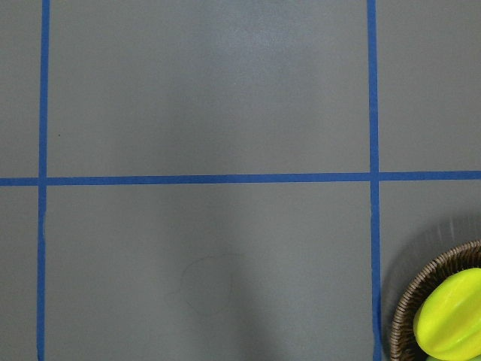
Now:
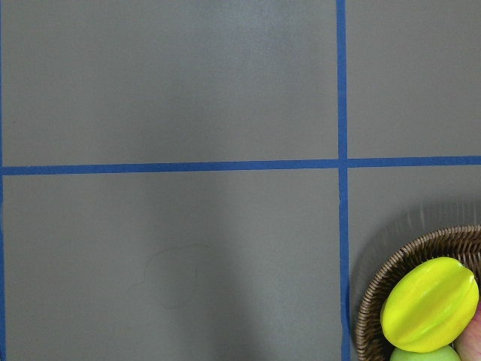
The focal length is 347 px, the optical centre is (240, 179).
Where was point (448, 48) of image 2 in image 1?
[475, 67]
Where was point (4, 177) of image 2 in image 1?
[47, 187]
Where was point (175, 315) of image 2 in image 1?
[210, 323]
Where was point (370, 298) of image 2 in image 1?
[404, 308]
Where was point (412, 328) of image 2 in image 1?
[447, 337]
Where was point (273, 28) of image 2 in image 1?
[307, 47]
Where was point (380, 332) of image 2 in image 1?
[412, 342]
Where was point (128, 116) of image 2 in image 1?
[167, 130]
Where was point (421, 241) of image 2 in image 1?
[453, 252]
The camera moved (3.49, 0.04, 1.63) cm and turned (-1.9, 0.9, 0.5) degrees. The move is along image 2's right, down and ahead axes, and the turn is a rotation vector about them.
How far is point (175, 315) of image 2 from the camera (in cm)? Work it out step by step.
In image 1: (210, 323)
Lens distortion: small
Without the rotation = (210, 323) rotated by (1.9, -0.9, -0.5) degrees = (206, 310)
Shift in x = 206 − 175 = 31 px
Pixels from centre = 206 − 240 = -34 px
Depth = (focal length × move right − pixels from centre × move ahead) / shift = (347 × 3.49 − (-34) × 1.63) / 31 = (1211.03 − (-55.42)) / 31 = 1266.45 / 31 = 40.9 cm
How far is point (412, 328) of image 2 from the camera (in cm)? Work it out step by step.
In image 1: (447, 337)
Lens distortion: small
Without the rotation = (447, 337) rotated by (1.9, -0.9, -0.5) degrees = (438, 320)
Shift in x = 438 − 412 = 26 px
Pixels from centre = 438 − 240 = 198 px
Depth = (focal length × move right − pixels from centre × move ahead) / shift = (347 × 3.49 − 198 × 1.63) / 26 = (1211.03 − 322.74) / 26 = 888.29 / 26 = 34.2 cm
